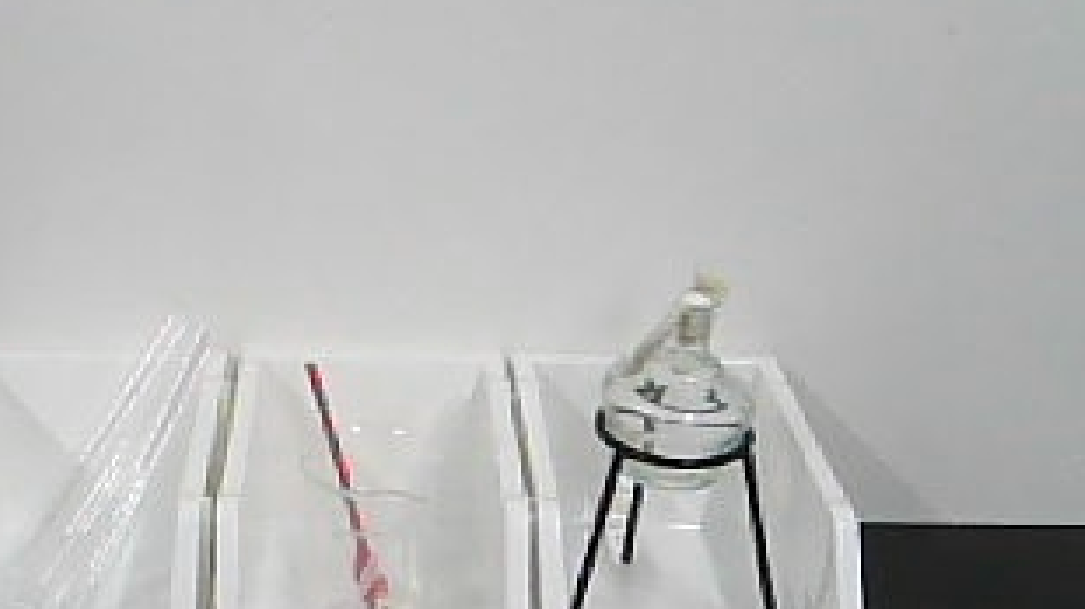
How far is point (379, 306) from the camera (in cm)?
100.2
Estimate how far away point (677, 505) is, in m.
1.030
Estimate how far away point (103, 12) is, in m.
0.928
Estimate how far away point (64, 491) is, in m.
1.018
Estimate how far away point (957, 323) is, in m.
1.004
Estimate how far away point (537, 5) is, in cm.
92.6
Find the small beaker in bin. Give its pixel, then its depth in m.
(334, 593), 0.971 m
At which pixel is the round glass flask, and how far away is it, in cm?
(677, 414), 91.5 cm
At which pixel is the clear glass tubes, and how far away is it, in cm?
(120, 481), 99.5 cm
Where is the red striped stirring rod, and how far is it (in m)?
(376, 586), 0.963 m
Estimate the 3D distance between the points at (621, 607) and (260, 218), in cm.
29.9
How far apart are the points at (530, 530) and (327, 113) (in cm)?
26.9
